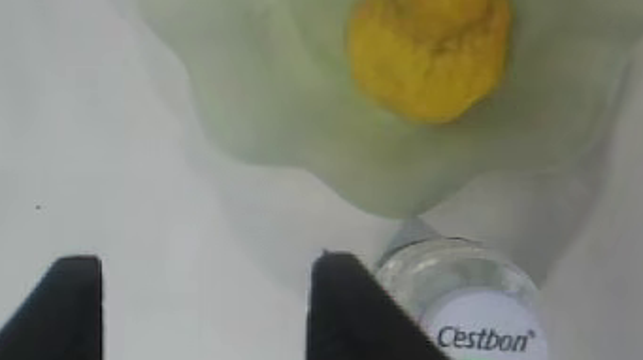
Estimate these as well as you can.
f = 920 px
shift to point the fingers at the bottle cap at x=483, y=340 ... Right 73 millimeters, down 74 millimeters
the pear at x=430, y=34 L-R distance from jaws ... Right 92 millimeters
gripper advance to level with the bottle cap at x=483, y=340 ... 97 millimeters
